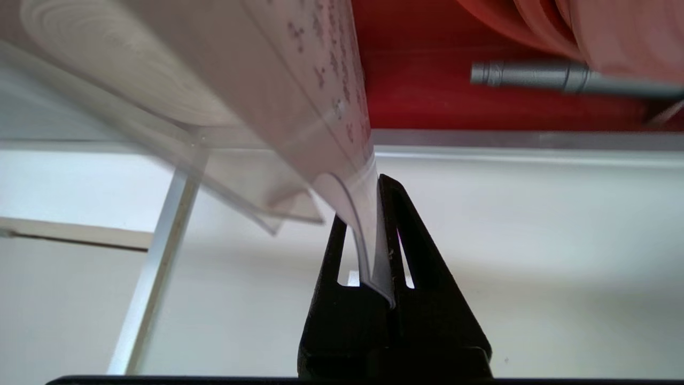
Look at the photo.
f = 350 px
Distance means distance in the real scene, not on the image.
<question>Distance, the spot at (495, 101) to the spot at (553, 199)?</question>
<answer>0.156 m.</answer>
<question>I want to know how far the spot at (658, 53) is from the camera.</question>
<answer>0.187 m.</answer>
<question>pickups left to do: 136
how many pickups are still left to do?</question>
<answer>there are 136 pickups left to do.</answer>
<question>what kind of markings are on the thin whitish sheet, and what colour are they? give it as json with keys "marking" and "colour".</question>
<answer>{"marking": "small scattered printed shapes", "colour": "purplish"}</answer>
<question>What is the distance between the camera and the spot located at (534, 75)?</question>
<answer>0.409 m.</answer>
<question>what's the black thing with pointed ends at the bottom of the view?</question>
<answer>the gripper's fingers</answer>
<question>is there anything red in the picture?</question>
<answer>yes, there's a red surface near the top.</answer>
<question>Give an estimate of the distance between the spot located at (534, 75) and the spot at (658, 53).</question>
<answer>0.237 m.</answer>
